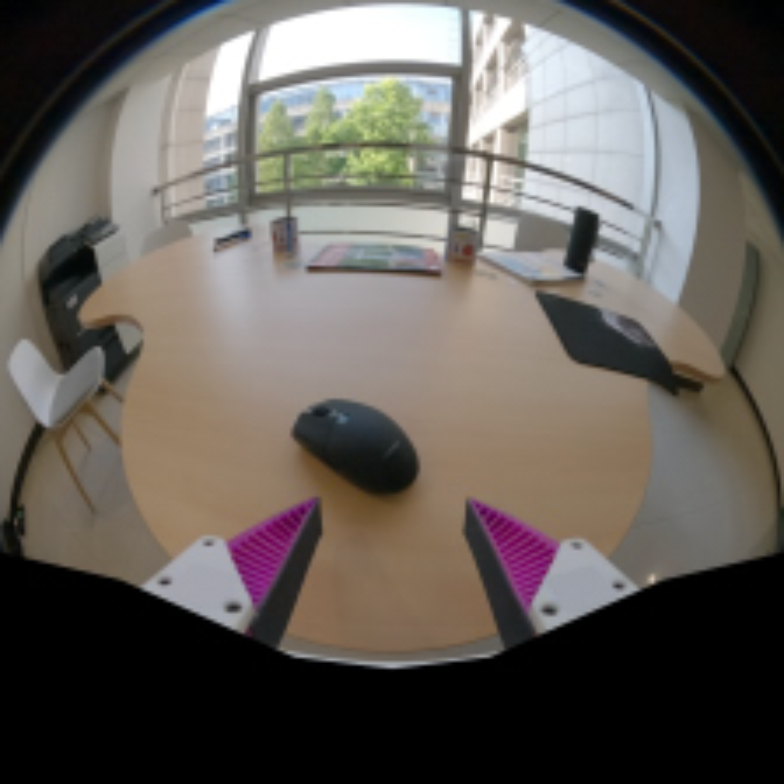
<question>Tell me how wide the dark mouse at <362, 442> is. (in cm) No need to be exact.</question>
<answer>6 centimetres</answer>
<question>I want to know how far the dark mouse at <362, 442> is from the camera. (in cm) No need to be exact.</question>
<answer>22 centimetres</answer>
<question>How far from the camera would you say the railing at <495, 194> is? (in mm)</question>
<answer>1581 millimetres</answer>
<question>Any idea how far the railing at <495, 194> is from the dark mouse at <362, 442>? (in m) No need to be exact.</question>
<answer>2.00 metres</answer>
